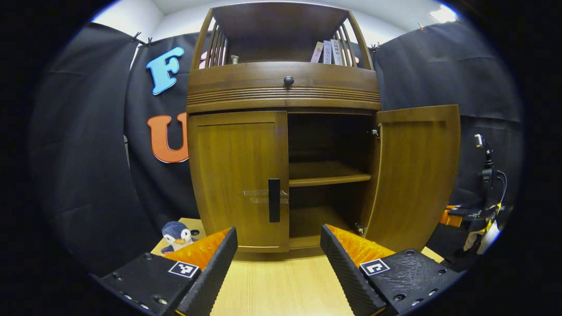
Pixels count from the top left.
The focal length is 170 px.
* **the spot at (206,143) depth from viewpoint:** 0.407 meters.
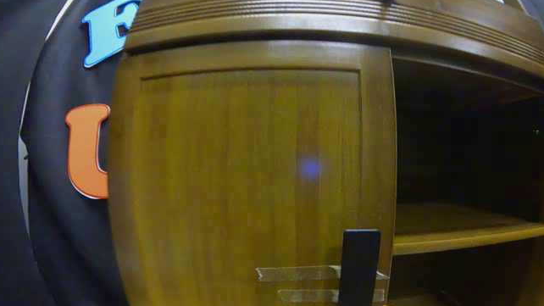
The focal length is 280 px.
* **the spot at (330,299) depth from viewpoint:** 0.217 meters.
